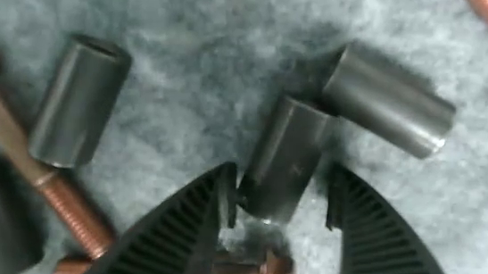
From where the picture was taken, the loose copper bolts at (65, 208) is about 118 mm away.
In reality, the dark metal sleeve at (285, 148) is 16 mm wide.
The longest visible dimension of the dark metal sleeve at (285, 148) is 34 mm.
